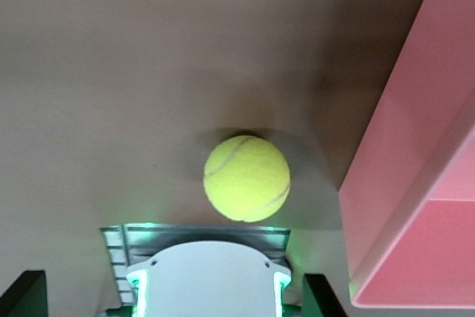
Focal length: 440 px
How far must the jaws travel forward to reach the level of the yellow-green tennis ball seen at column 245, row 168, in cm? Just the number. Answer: 16.2
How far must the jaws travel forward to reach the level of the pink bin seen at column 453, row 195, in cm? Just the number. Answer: 24.9
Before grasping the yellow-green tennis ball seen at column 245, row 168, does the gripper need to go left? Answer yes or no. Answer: no
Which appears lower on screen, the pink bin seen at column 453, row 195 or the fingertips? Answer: the fingertips
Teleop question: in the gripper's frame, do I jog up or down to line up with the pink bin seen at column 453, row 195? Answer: down
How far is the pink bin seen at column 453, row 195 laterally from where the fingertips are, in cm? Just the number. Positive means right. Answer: 25.1
